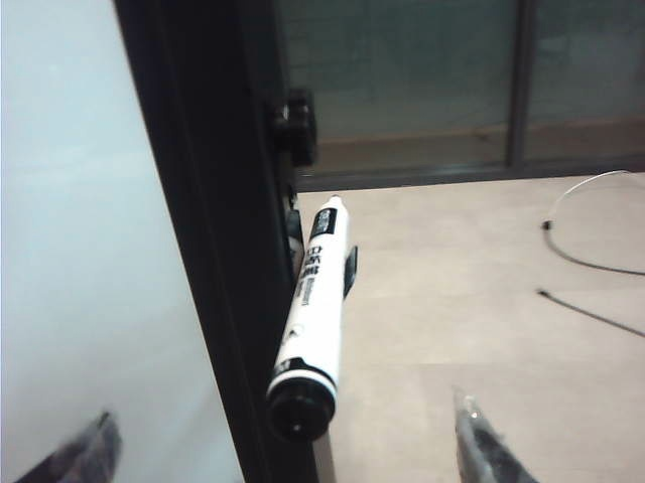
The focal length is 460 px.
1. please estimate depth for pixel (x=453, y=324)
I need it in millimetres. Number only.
1380
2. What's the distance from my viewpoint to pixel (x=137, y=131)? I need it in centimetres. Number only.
13.0
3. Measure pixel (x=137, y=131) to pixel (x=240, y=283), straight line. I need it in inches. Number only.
2.1
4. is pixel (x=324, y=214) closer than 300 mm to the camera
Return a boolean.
True
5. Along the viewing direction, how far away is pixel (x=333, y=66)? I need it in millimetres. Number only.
2048
